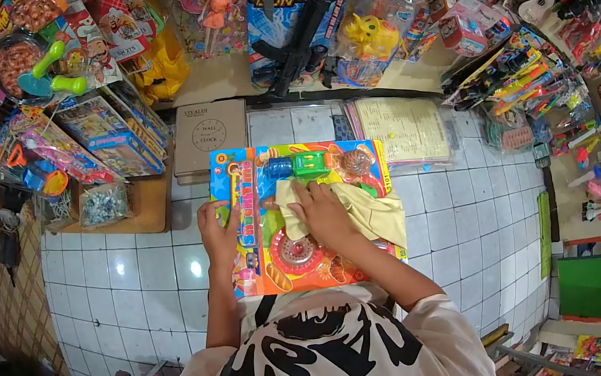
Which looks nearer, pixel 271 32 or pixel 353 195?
pixel 353 195

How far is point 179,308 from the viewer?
2.808 ft

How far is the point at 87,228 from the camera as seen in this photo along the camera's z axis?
0.706 meters

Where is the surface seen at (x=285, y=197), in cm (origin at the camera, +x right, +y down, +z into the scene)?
(-2.8, 1.7, 44.2)

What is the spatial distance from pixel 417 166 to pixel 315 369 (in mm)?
1106

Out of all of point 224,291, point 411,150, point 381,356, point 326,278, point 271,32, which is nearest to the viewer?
point 381,356

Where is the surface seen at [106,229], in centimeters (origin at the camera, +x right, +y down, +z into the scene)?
(-80.3, 16.3, 75.1)

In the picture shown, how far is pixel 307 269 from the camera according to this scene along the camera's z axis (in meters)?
0.436

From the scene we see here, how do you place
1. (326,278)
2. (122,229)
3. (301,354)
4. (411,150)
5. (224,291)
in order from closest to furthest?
1. (301,354)
2. (224,291)
3. (326,278)
4. (122,229)
5. (411,150)

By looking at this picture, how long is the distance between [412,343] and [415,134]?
42.29 inches

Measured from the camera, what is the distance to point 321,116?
112.8cm

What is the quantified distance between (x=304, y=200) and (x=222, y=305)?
23.4cm

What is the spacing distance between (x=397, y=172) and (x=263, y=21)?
861mm

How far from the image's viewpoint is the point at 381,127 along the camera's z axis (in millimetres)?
1093

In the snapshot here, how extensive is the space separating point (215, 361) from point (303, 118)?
1.042 metres

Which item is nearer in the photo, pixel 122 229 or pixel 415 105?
pixel 122 229

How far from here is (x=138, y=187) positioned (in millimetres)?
793

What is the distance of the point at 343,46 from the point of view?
0.591 meters

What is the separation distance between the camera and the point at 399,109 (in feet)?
3.631

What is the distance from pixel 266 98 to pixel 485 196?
4.441 feet

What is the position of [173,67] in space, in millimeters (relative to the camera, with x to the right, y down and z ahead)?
(-405, -392, 631)

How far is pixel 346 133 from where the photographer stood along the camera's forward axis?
3.682 feet

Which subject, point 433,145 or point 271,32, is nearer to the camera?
point 271,32
